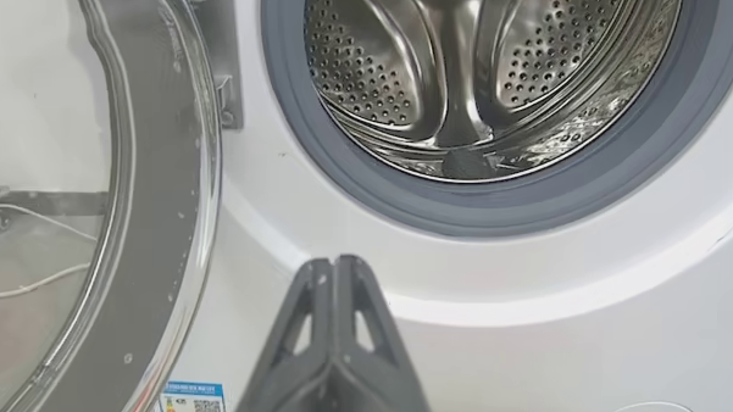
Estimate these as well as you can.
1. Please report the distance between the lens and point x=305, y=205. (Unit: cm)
49.8
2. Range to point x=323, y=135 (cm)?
47.2
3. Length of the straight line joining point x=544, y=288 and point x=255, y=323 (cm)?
25.8
